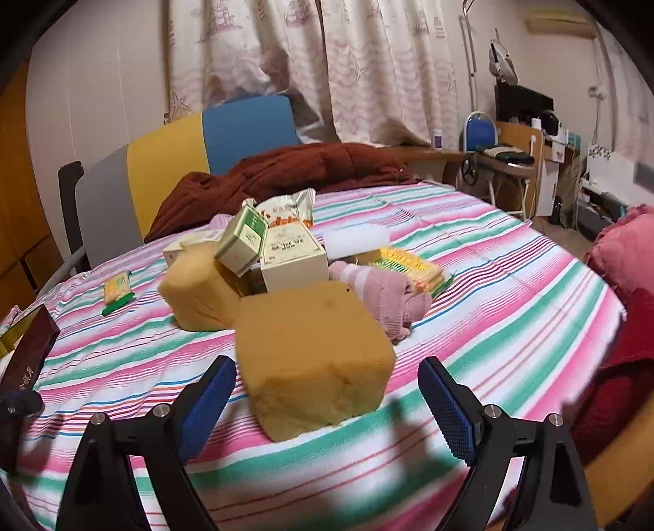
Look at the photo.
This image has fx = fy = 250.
- Checking: how far is the spot at x=242, y=340 from the striped cloth near x=511, y=311?
- Around 213 mm, point to point.
- Find the distance between the striped cloth near x=511, y=311 and the camera.
- Somewhere near 177 mm.
- the depth at the spot at x=125, y=352?
- I'd say 190 mm.
- For the log: distance between the spot at x=418, y=269 and the spot at x=286, y=79?
- They're about 1095 mm apart.
- distance camera the spot at x=286, y=79
- Maybe 808 mm.
- Which one is closer up, the spot at x=249, y=103 or the spot at x=242, y=340?
- The spot at x=242, y=340 is in front.
- Determine whether the spot at x=418, y=269 is positioned farther from the camera than the spot at x=155, y=163.
- no
